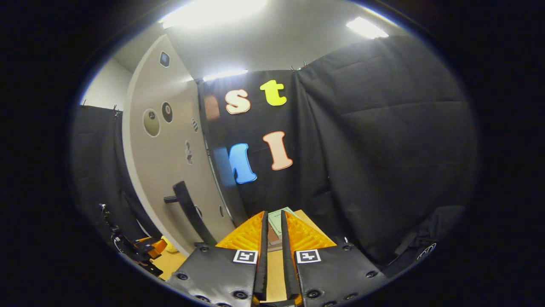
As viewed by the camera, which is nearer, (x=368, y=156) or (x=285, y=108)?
(x=368, y=156)

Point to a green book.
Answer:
[279,216]

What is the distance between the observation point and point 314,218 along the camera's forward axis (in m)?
1.007

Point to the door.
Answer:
(170,170)

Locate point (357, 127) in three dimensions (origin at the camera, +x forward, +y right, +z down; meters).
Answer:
(0.714, 0.522, -0.207)

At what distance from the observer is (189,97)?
0.297 meters

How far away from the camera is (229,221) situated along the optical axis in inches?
16.59

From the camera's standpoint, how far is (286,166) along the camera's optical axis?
1.034 metres

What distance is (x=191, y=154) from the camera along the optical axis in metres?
0.276

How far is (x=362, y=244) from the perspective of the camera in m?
0.627

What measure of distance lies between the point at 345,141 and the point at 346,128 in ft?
0.326

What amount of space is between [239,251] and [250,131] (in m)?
0.967

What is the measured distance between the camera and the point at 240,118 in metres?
0.963

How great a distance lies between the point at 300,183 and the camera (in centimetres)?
104.5

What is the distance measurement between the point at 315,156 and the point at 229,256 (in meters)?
1.025

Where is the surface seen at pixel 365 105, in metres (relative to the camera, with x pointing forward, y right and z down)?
(0.639, 0.560, -0.357)

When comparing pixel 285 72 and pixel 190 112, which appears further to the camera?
pixel 285 72

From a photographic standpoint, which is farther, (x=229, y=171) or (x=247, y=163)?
(x=247, y=163)

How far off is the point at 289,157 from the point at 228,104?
660 mm
